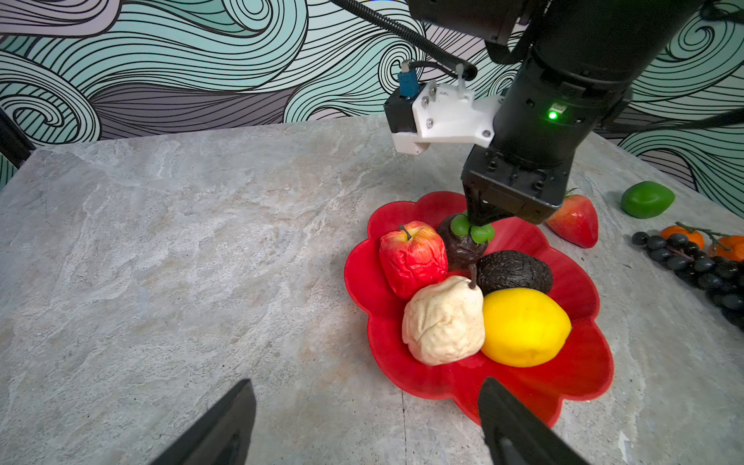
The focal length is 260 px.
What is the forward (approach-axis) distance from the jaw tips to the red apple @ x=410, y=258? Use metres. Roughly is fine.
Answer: It's 0.16 m.
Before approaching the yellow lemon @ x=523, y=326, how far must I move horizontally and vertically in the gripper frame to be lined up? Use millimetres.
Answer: The alignment correction needed for the yellow lemon @ x=523, y=326 in gripper coordinates is 138 mm to the right and 77 mm down.
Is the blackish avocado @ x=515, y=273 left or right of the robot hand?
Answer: Confirmed: right.
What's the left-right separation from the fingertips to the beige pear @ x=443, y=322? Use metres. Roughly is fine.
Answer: Should be 0.06 m to the right.
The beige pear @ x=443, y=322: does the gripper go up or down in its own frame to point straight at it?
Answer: In the gripper's own frame, pointing straight at the beige pear @ x=443, y=322 requires the gripper to move down.
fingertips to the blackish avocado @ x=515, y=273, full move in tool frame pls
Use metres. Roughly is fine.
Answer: The fingertips will meet the blackish avocado @ x=515, y=273 after a gripper-frame move of 0.16 m to the right, 0.06 m down and 0.16 m forward.
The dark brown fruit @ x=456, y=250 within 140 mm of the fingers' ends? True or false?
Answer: false
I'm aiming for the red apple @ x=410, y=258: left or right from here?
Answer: From what I can see, right.
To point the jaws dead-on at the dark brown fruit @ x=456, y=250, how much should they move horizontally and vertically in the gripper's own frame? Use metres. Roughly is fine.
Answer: Move 0.10 m to the right and 0.05 m down.
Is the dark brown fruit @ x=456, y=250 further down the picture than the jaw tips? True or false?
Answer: False.
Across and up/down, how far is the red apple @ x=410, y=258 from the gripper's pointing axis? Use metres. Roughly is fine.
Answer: In the end effector's frame, pointing the fingers straight at the red apple @ x=410, y=258 calls for a shift of 0.05 m to the right and 0.05 m down.
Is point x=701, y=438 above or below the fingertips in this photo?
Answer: In the photo, point x=701, y=438 is below the fingertips.
